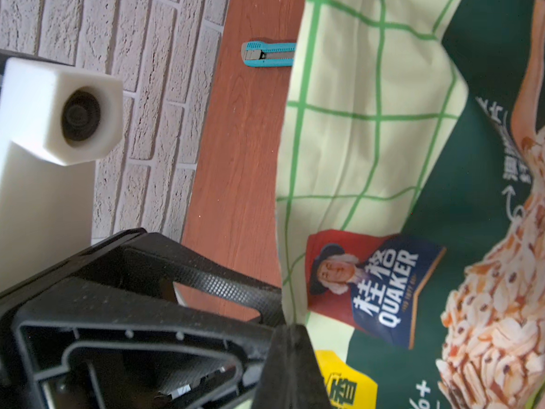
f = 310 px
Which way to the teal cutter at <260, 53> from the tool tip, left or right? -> Left, I think.
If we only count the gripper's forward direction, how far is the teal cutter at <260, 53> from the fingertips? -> 0.402 m.
